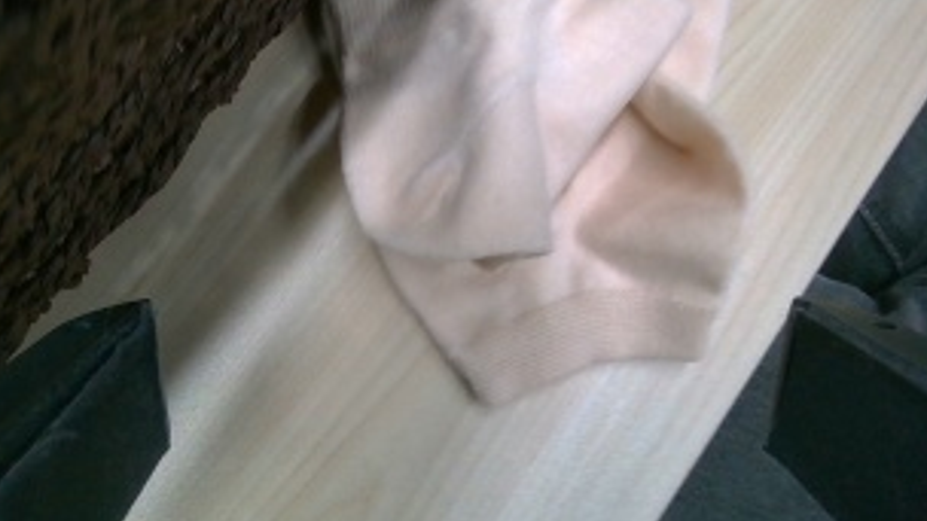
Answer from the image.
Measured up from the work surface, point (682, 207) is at 1.8 centimeters.
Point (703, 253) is 2.2 centimeters above the work surface.
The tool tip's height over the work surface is 5.6 centimeters.
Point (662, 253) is 1.6 centimeters above the work surface.
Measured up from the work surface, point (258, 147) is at 0.0 centimeters.
